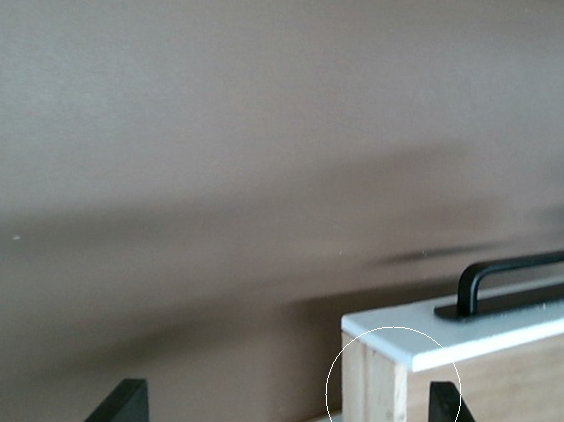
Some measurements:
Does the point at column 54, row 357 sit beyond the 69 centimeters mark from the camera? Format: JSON {"value": false}
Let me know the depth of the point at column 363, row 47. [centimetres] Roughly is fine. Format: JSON {"value_cm": 41}
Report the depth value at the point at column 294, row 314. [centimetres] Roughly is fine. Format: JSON {"value_cm": 42}
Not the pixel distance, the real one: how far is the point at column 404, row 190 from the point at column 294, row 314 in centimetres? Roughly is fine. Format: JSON {"value_cm": 15}
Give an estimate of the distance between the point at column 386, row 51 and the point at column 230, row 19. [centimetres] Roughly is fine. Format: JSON {"value_cm": 14}
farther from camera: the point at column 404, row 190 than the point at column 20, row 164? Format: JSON {"value": true}
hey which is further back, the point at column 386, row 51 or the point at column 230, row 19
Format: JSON {"value": "point at column 386, row 51"}
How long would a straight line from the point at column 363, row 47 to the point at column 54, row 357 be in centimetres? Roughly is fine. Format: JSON {"value_cm": 34}
